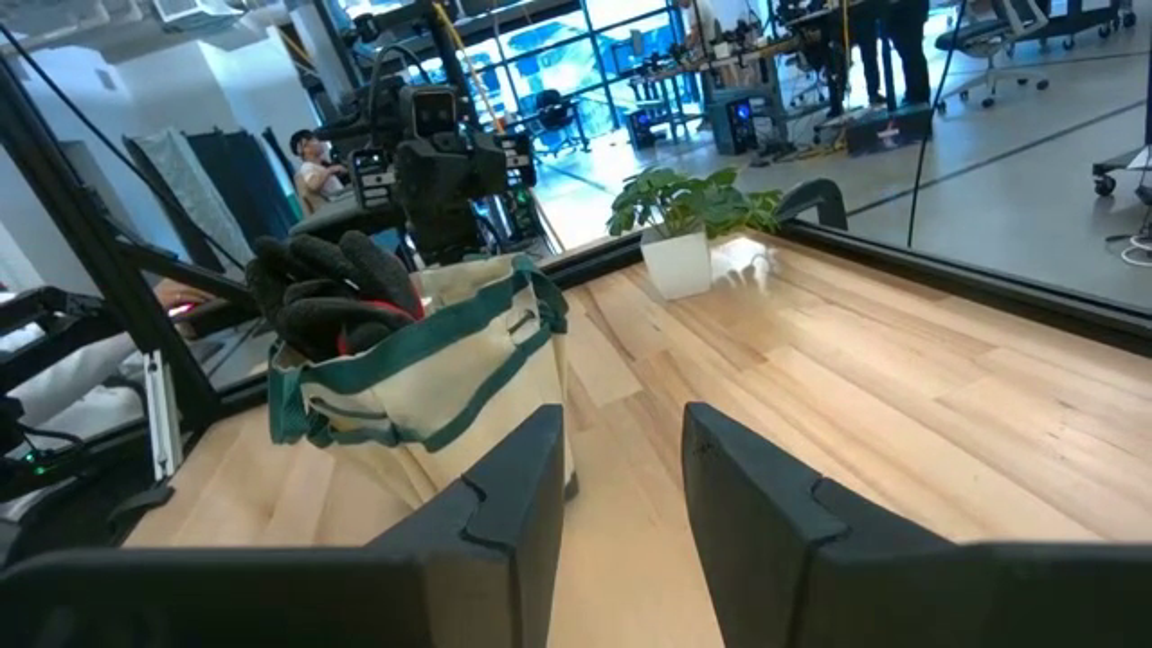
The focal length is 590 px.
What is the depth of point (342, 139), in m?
0.599
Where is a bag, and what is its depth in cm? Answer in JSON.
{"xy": [409, 405], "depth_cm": 31.0}
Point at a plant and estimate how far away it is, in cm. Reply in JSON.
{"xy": [674, 200], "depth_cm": 56.9}
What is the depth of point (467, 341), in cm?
31.6
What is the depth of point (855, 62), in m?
4.149
